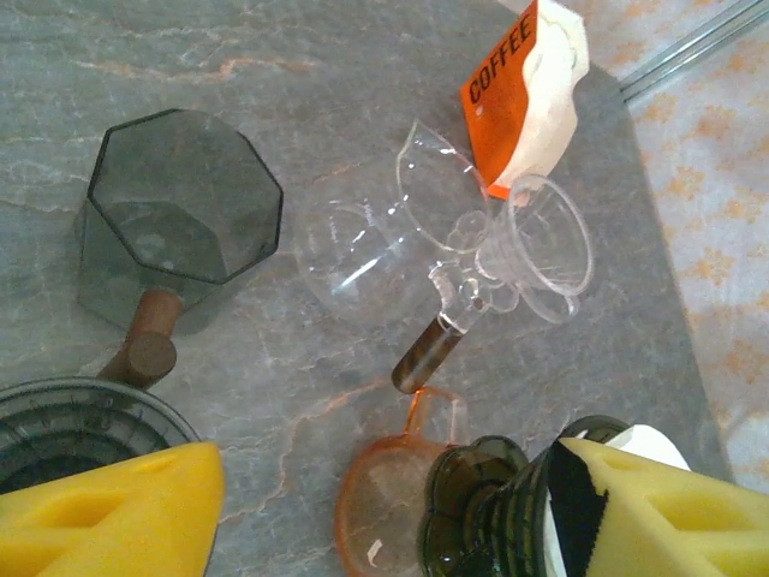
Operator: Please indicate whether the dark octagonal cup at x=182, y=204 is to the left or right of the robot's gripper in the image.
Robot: left
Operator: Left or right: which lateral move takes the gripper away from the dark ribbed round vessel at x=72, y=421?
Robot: right
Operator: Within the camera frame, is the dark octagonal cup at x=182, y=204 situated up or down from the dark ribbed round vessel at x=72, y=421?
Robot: up
